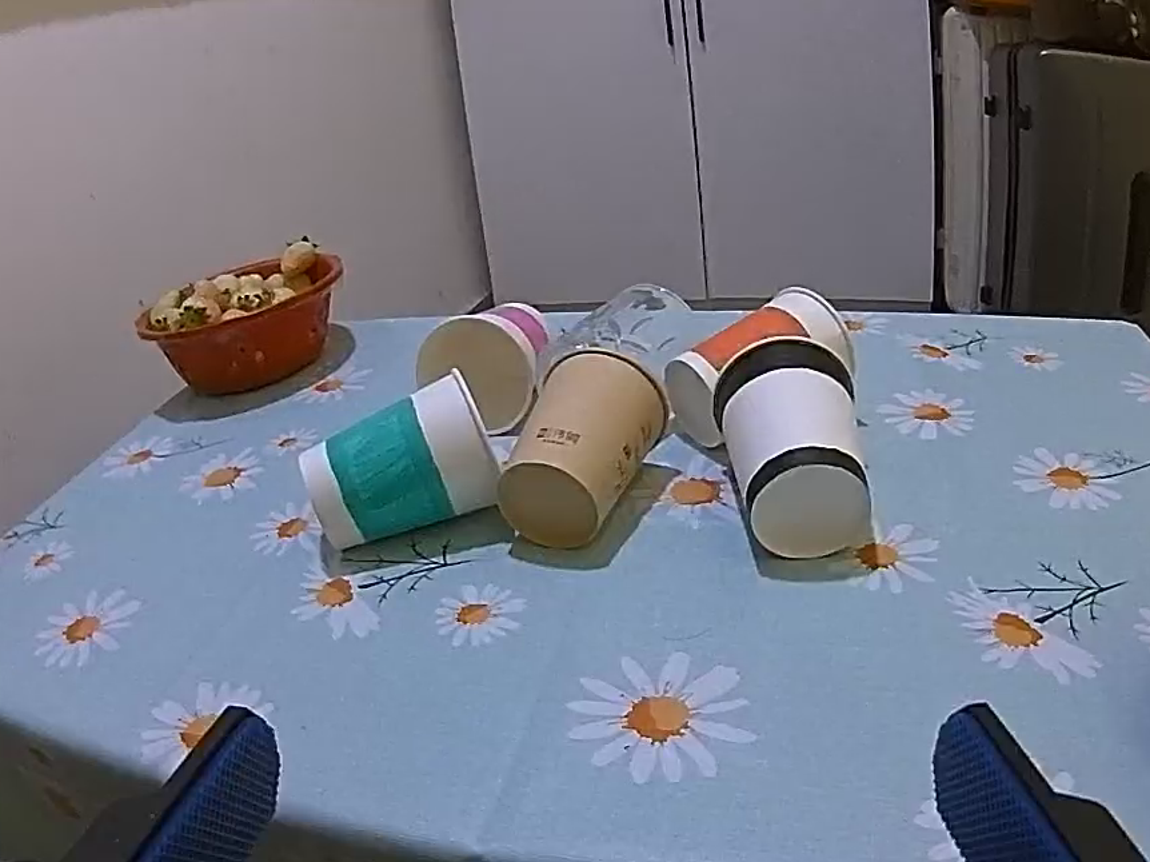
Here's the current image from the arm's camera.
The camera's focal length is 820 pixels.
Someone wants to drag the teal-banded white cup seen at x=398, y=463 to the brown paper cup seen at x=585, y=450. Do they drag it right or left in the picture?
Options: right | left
right
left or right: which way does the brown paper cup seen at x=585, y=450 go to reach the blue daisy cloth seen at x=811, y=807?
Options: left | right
right
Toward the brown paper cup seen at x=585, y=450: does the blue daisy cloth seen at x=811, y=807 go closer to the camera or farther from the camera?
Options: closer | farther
farther
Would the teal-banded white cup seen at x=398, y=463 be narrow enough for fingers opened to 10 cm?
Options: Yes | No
Yes
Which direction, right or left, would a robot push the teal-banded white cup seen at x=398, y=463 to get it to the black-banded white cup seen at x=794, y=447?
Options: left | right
right
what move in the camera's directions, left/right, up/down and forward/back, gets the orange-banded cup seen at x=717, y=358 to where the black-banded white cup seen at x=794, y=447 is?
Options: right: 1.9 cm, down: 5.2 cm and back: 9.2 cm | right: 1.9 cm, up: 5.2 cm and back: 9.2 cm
right: 1.9 cm, down: 5.2 cm and back: 9.2 cm
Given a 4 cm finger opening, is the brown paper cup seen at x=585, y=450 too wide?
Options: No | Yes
Yes
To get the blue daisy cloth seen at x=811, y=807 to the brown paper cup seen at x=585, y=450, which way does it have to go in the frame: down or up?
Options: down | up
up
